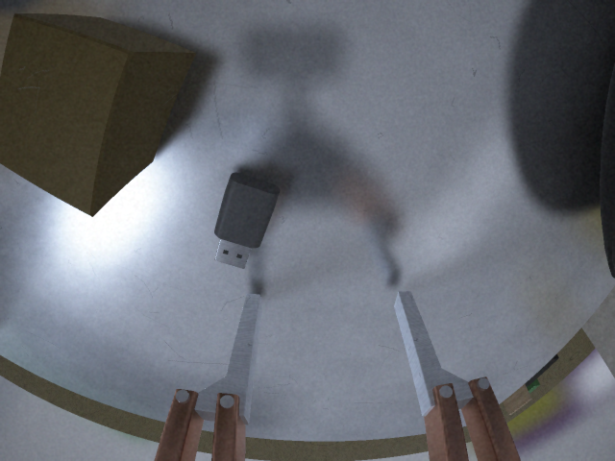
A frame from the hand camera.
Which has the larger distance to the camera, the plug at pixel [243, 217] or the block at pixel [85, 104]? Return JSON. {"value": "plug"}
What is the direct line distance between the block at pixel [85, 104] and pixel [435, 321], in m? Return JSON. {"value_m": 0.171}
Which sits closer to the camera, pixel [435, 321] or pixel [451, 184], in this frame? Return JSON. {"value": "pixel [451, 184]"}
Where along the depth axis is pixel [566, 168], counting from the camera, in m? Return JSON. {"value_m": 0.097}
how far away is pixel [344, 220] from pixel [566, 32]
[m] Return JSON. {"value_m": 0.125}
